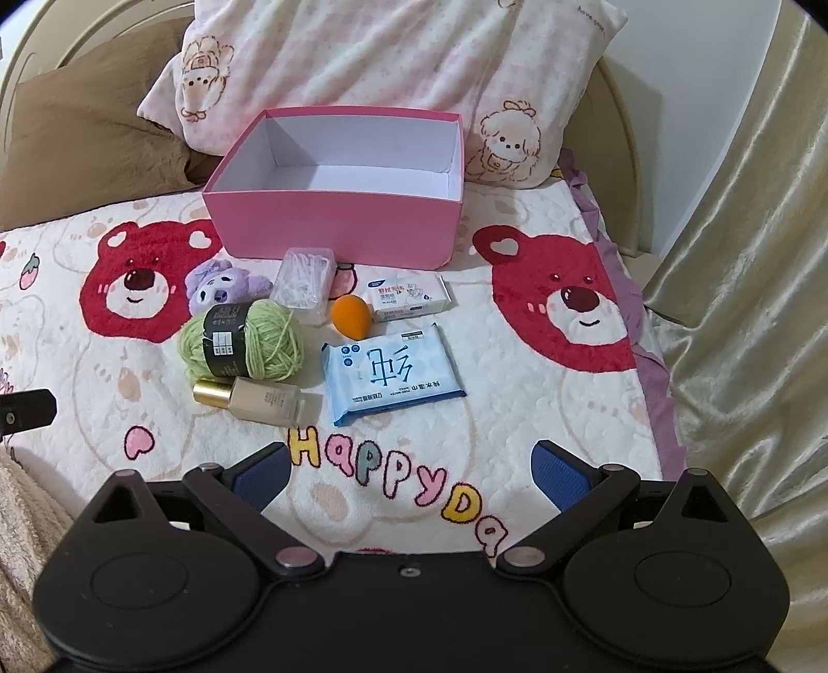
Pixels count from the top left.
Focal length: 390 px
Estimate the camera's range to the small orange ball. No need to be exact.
15 inches from the camera.
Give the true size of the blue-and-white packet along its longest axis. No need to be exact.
5 inches end to end.
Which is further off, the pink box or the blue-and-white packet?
The pink box, it's more distant.
